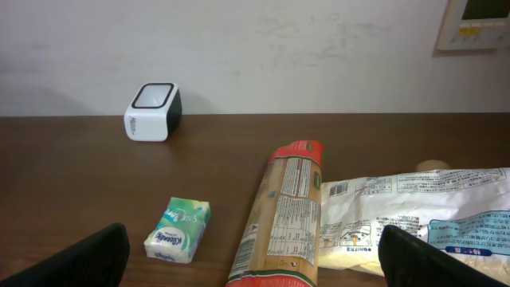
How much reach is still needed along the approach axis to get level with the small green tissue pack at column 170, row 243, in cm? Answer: It's 13.1 centimeters.
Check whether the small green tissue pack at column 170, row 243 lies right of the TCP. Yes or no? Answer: no
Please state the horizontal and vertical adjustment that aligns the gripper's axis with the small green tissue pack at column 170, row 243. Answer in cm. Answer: The gripper should go 8.7 centimeters left and 13.9 centimeters down.
